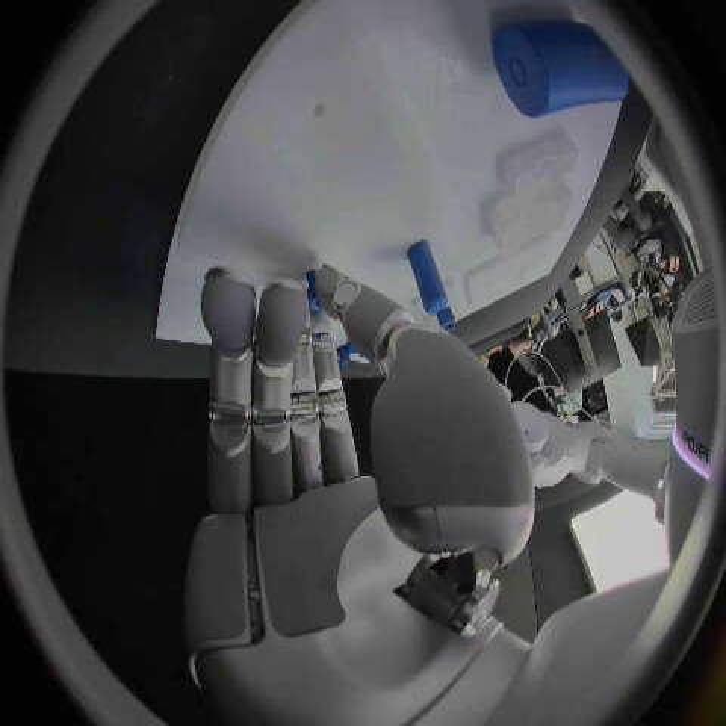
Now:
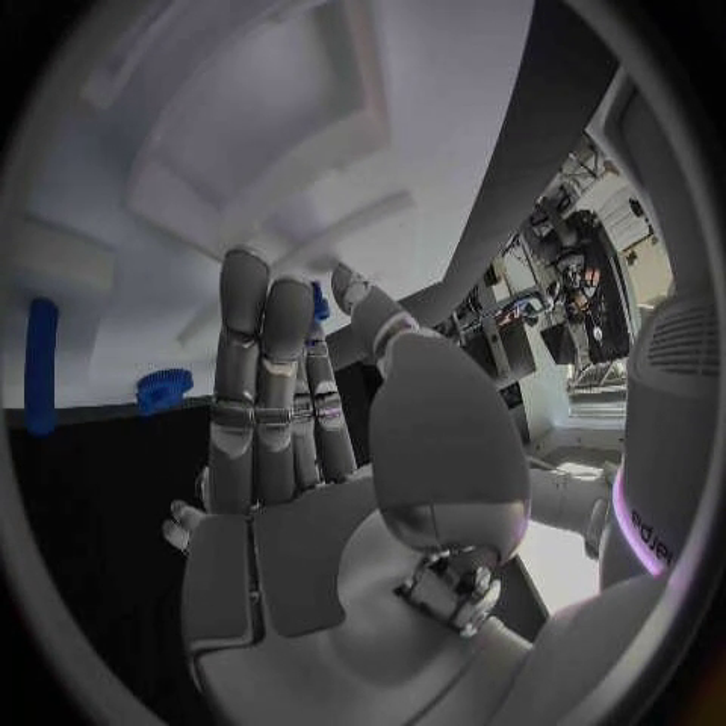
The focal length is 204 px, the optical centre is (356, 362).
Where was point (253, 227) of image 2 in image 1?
[495, 242]
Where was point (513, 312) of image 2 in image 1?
[597, 305]
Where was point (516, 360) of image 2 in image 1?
[601, 356]
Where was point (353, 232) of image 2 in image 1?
[523, 247]
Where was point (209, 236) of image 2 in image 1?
[480, 242]
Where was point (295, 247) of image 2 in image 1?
[501, 253]
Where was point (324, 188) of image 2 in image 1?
[523, 229]
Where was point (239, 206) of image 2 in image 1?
[497, 233]
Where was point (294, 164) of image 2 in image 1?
[520, 220]
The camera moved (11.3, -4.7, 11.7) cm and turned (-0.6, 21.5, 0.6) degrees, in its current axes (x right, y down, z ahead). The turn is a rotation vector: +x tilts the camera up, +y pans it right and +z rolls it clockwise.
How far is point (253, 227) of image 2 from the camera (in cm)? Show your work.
Same point in image 1: (495, 242)
Lens distortion: too large to triangulate
Depth by eye: about 7.7 cm
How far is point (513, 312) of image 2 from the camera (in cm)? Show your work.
Same point in image 1: (597, 305)
Lens distortion: too large to triangulate
Depth by eye: about 117.5 cm
